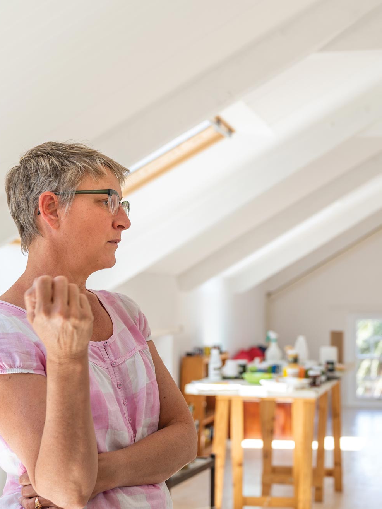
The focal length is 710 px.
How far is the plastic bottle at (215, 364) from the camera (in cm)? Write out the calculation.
Edge pixels: (214, 347), (214, 380)
Actual span ≈ 25.9 cm
Apparent span = 380 - 347 = 33 px
Distance = focal length · actual span / apparent span = 710 · 25.9 / 33 = 557.2 cm
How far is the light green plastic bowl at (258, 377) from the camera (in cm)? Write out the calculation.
Edge pixels: (242, 377), (272, 376)
Actual span ≈ 21.8 cm
Apparent span = √((272 - 242)² + (377 - 376)²) = 30 px
Distance = focal length · actual span / apparent span = 710 · 21.8 / 30 = 515.9 cm
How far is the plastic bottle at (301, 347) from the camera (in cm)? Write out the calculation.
Edge pixels: (298, 335), (305, 363)
Actual span ≈ 27.6 cm
Apparent span = √((305 - 298)² + (363 - 335)²) = 29 px
Distance = focal length · actual span / apparent span = 710 · 27.6 / 29 = 675.7 cm
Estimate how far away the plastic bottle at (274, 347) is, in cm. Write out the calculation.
Edge pixels: (273, 330), (272, 363)
Actual span ≈ 29.8 cm
Apparent span = √((273 - 272)² + (363 - 330)²) = 33 px
Distance = focal length · actual span / apparent span = 710 · 29.8 / 33 = 641.2 cm
